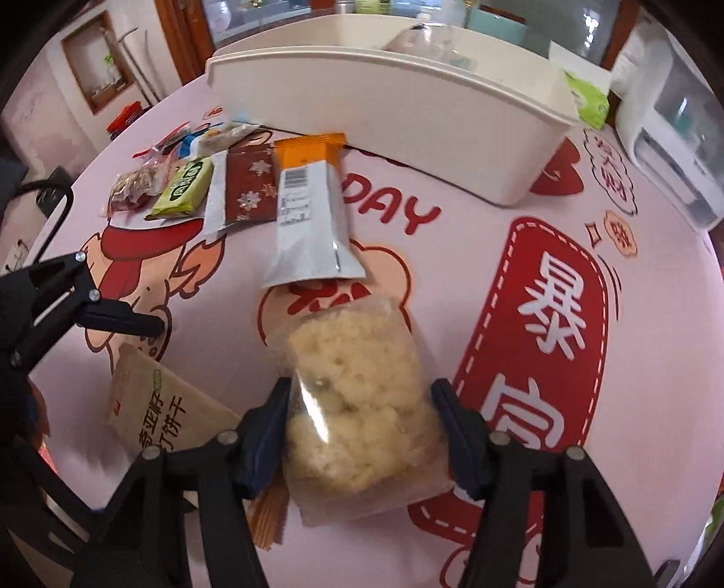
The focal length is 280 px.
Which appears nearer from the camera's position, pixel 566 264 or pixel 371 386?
pixel 371 386

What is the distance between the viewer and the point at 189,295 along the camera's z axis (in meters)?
0.144

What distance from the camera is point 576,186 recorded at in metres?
0.183

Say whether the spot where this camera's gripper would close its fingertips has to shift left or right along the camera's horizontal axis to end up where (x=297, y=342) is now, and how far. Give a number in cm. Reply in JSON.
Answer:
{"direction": "left", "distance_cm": 2.7}

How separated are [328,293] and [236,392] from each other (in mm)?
70

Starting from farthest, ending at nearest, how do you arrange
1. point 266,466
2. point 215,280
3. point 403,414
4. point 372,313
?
point 215,280 → point 372,313 → point 403,414 → point 266,466

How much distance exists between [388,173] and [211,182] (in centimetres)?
12.3

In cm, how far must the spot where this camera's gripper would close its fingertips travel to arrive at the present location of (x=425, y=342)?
3.6

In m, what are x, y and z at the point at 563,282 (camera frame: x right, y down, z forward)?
(0.129, -0.018, 0.144)

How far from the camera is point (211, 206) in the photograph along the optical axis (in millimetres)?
152

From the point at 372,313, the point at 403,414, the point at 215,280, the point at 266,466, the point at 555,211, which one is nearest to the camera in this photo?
the point at 266,466

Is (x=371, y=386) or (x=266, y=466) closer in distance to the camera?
(x=266, y=466)

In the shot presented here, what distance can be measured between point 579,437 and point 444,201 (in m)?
0.170

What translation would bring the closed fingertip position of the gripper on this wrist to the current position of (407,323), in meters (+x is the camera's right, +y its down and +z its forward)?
(0.021, -0.031, 0.007)

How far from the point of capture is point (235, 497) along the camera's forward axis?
52mm

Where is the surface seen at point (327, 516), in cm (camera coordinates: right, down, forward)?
(-1.4, 7.9, 8.4)

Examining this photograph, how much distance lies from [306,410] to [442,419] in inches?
1.96

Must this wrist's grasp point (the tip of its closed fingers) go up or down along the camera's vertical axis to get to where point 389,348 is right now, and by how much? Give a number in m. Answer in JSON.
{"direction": "up", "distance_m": 0.022}

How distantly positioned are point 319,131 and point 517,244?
16.9 cm

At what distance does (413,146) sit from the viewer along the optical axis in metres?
0.156

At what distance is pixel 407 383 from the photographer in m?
0.100

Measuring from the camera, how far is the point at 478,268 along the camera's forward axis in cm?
14.7

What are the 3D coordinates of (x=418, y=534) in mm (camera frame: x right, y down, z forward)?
(26, 105, 96)

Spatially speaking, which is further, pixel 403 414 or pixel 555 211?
pixel 555 211

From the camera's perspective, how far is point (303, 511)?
86 millimetres

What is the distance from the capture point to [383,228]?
0.517 ft

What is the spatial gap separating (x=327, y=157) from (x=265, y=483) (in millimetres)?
174
